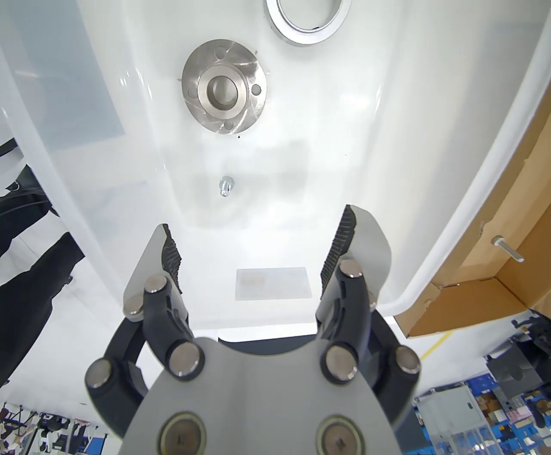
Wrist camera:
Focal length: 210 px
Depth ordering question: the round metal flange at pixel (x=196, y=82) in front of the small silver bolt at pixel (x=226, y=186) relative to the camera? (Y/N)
Y

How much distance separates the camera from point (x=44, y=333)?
Approximately 171.5 centimeters

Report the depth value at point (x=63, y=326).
Approximately 163.7 centimeters

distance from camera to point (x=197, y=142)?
Approximately 16.3 centimeters

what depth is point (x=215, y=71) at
Approximately 11.7 centimeters

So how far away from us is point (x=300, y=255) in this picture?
Approximately 25.4 centimeters

